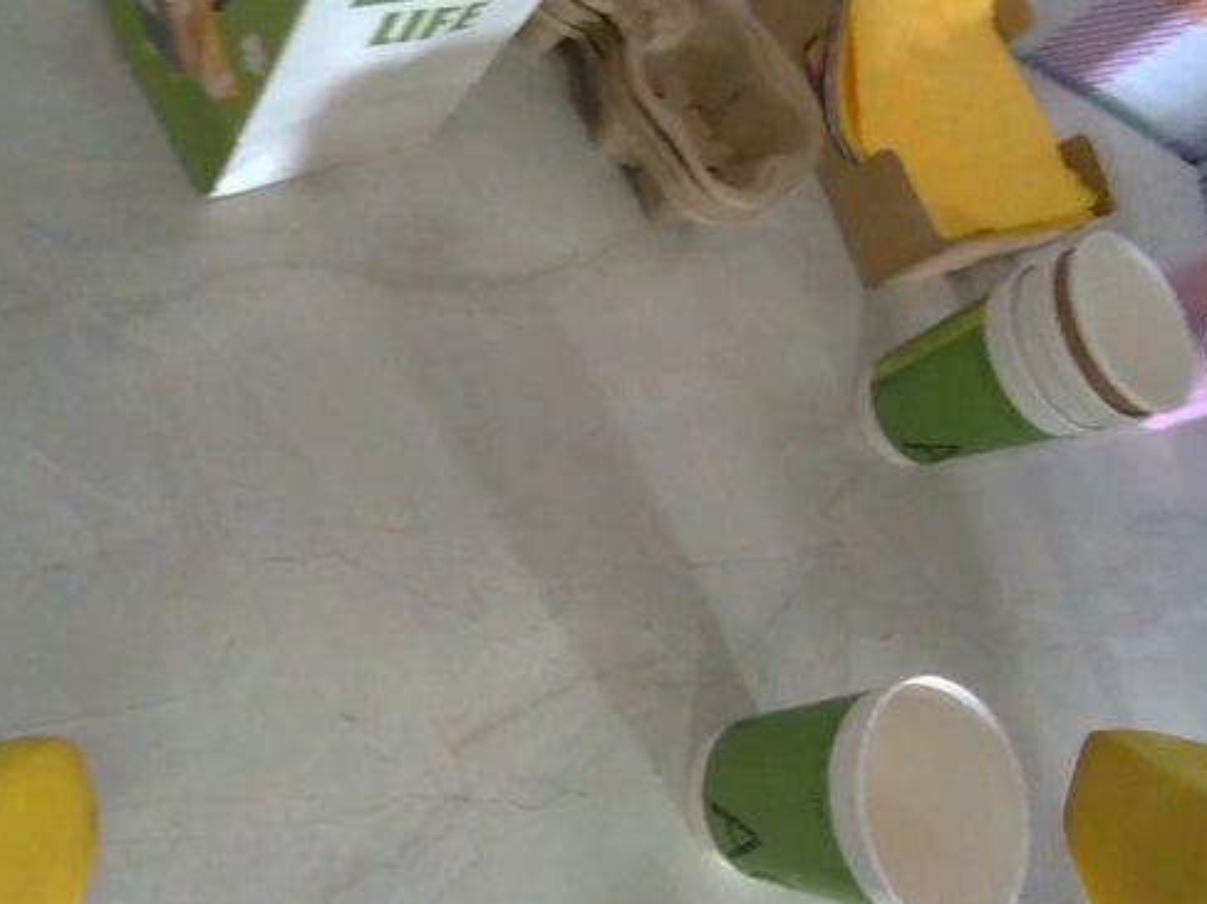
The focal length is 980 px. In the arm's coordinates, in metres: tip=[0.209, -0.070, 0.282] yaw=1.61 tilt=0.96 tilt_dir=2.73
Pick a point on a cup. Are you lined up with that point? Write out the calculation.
Cup: at (898, 818)
Going straight down, the gripper lands at: (126, 798)
Offset right in the picture ≈ 0.268 m
Offset up in the picture ≈ -0.011 m
Picture right, in the arm's axes = (cos(yaw), sin(yaw)) = (cos(1.61), sin(1.61)) = (-0.039, 0.999)
Picture up, in the arm's axes = (-sin(yaw), cos(yaw)) = (-0.999, -0.039)
Move = offset right × picture right + offset up × picture up = 0.268 × (-0.039, 0.999) + (-0.011) × (-0.999, -0.039) = (0.001, 0.268) m
Goal = tip + move = (0.209, -0.070) + (0.001, 0.268) = (0.210, 0.198) m
Length of the move = √(0.001² + 0.268²) = 0.268 m
Lined up (within 0.02 m)? 0.268 ≥ 0.02, so no
